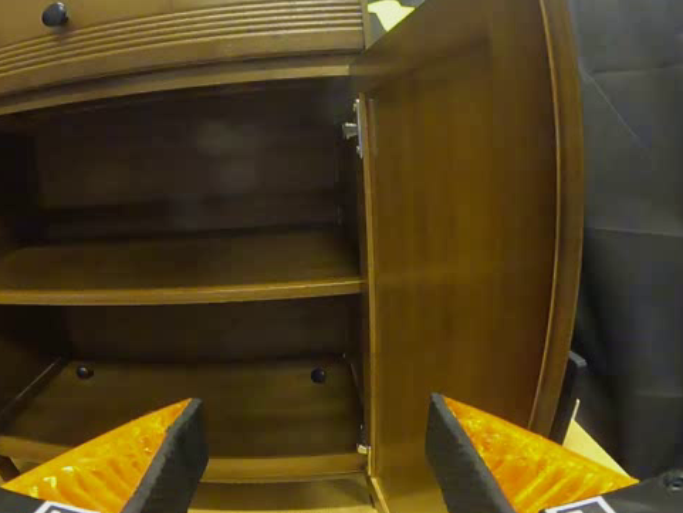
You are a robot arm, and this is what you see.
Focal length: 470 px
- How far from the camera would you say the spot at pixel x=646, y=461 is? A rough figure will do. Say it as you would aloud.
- Seventy-nine centimetres.
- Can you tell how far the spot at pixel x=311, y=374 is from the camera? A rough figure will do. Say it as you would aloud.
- Seventy-three centimetres.
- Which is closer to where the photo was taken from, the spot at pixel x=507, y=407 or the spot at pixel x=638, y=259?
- The spot at pixel x=507, y=407.
